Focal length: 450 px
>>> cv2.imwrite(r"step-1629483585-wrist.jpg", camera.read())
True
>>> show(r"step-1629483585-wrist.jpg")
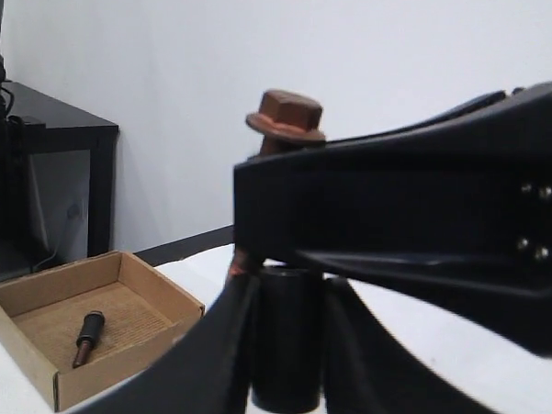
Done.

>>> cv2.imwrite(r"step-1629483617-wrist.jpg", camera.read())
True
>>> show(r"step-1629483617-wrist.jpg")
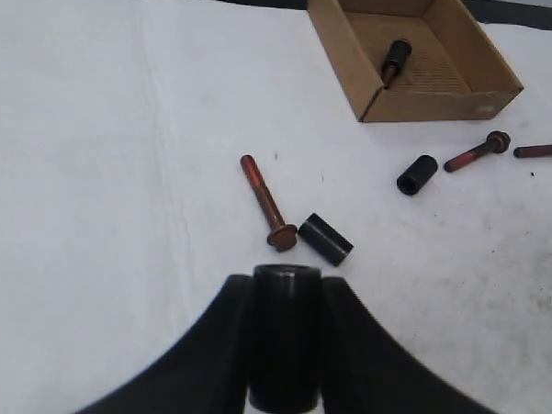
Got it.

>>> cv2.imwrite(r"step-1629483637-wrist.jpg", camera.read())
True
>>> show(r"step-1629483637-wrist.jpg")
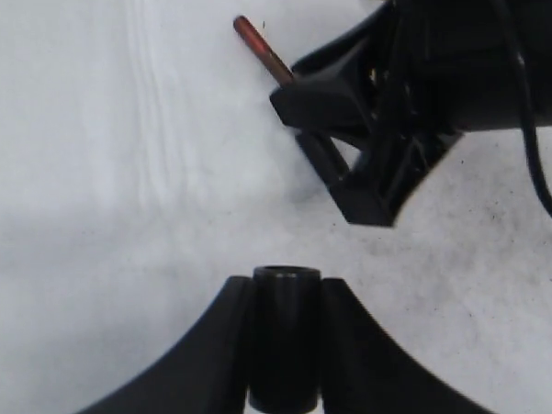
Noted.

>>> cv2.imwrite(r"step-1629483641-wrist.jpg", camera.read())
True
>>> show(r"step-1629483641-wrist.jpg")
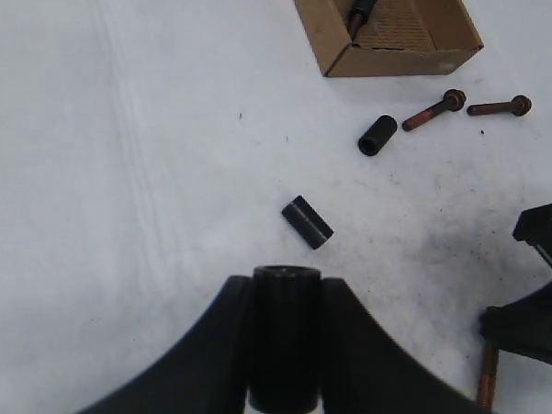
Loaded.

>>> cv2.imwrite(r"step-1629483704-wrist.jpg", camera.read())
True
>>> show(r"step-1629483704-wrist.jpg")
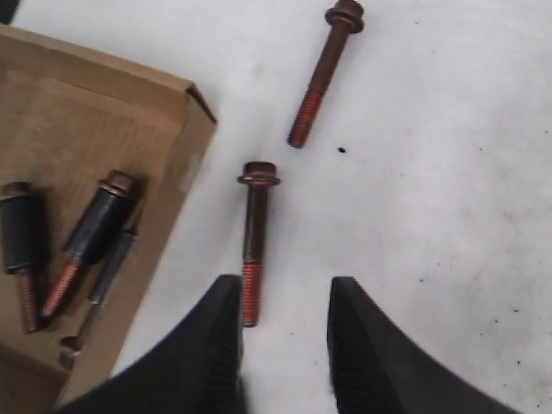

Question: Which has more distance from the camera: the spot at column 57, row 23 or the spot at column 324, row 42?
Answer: the spot at column 57, row 23

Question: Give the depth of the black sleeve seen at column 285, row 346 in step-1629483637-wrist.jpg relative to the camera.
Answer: approximately 10.6 centimetres

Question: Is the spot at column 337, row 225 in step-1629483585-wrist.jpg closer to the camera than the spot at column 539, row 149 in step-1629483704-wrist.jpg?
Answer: yes

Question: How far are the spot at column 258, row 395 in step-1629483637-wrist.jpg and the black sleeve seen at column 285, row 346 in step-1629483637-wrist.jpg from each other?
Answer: approximately 1.3 centimetres

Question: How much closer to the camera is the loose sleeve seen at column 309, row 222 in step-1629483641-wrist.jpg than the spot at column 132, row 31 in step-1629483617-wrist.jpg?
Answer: 6.7 centimetres

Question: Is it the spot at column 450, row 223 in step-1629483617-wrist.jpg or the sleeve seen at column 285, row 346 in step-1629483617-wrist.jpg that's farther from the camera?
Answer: the spot at column 450, row 223 in step-1629483617-wrist.jpg

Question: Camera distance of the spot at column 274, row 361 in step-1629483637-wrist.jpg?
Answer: approximately 10.7 centimetres

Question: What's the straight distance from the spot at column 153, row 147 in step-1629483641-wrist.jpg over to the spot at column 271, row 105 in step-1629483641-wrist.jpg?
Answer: approximately 9.6 centimetres

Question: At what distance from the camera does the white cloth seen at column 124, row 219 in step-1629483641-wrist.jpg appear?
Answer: approximately 26.1 centimetres

